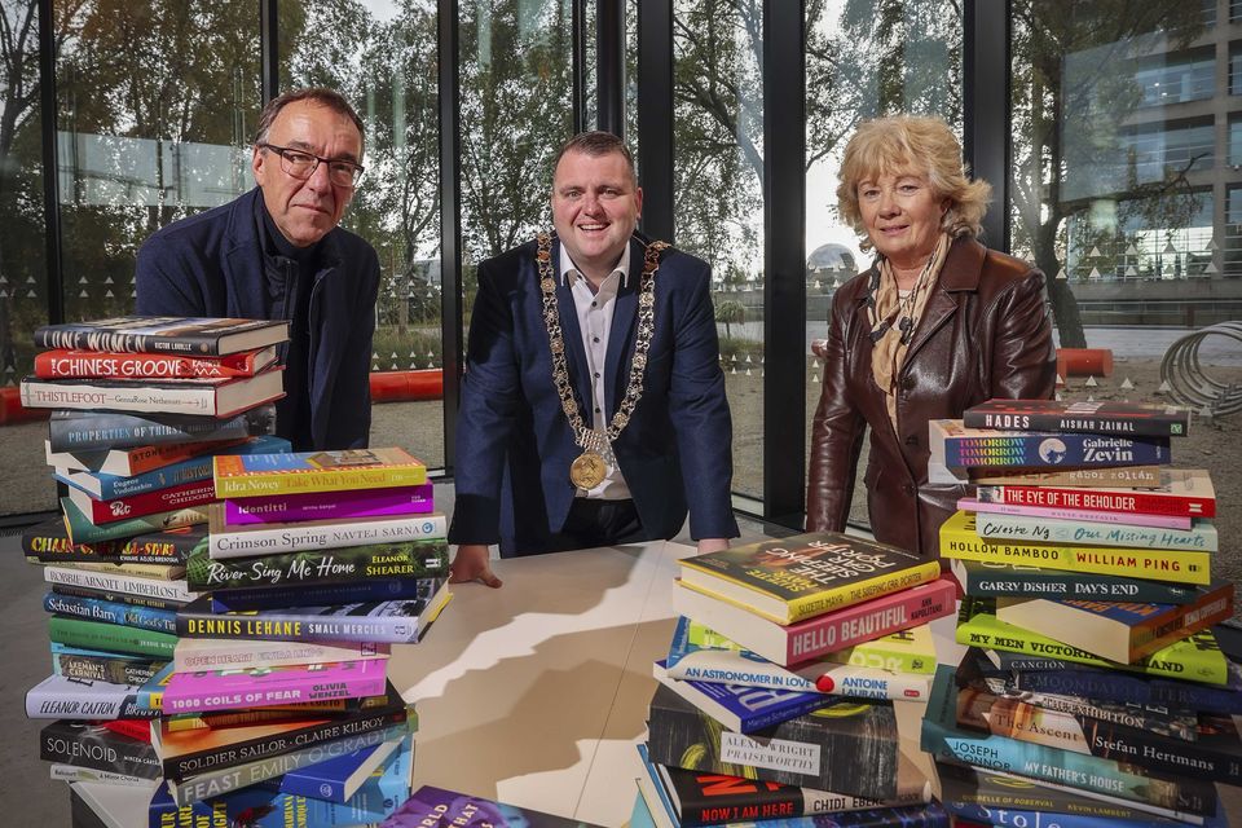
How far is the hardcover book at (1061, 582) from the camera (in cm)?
109.6
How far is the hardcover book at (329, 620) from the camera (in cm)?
107.8
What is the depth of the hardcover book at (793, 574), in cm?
107.6
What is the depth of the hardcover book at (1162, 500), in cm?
108.5
